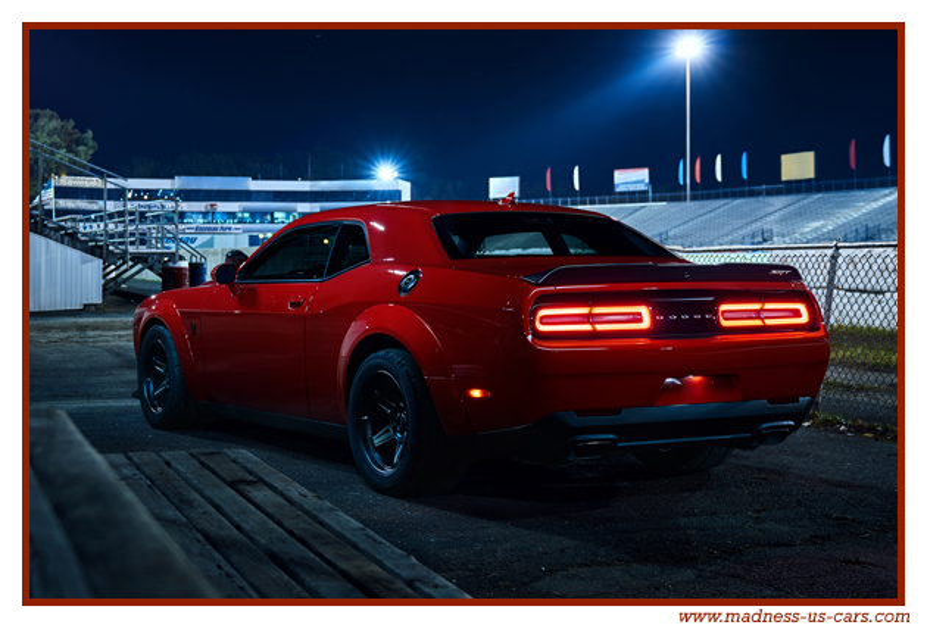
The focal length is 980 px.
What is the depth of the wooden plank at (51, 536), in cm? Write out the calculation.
Opposite edges: (31, 465), (30, 597)
Actual size ≈ 33.1 cm
Size in the image = √((31 - 30)² + (597 - 465)²) = 132 px
Distance from the camera = focal length · actual size / size in the image = 980 · 33.1 / 132 = 245.7 cm
